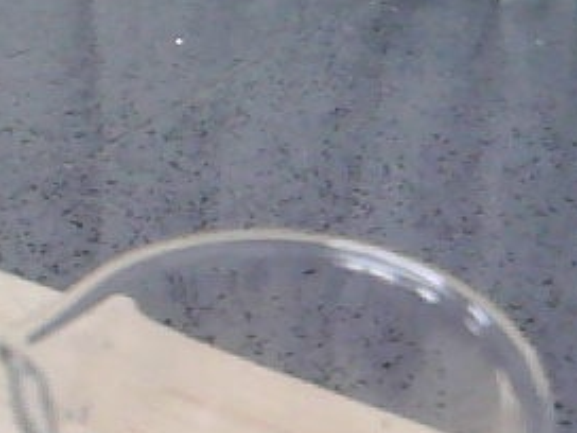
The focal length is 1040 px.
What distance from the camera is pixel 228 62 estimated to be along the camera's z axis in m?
0.391

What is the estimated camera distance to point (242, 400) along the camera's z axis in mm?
120

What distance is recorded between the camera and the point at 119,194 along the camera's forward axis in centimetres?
29.2

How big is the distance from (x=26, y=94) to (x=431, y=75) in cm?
14.7

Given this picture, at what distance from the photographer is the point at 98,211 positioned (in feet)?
0.928

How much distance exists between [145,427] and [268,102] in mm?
256

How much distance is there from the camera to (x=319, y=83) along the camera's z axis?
378mm

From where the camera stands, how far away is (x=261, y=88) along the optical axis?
1.217 feet

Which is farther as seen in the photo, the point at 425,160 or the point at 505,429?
the point at 425,160

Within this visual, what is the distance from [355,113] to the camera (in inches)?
13.91

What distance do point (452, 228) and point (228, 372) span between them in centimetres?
17.6

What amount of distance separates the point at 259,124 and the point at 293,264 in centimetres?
23.2

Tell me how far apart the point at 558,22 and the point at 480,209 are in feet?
0.618

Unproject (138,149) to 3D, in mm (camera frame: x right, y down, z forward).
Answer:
(-46, -20, 320)

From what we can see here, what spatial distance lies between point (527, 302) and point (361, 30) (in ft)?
0.670

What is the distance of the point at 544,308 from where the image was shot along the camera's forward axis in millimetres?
251

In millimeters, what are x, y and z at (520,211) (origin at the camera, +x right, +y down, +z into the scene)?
(66, -1, 296)

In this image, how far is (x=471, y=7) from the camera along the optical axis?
0.468 metres

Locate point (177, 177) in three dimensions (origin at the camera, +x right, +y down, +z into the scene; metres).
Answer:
(-0.033, -0.011, 0.304)
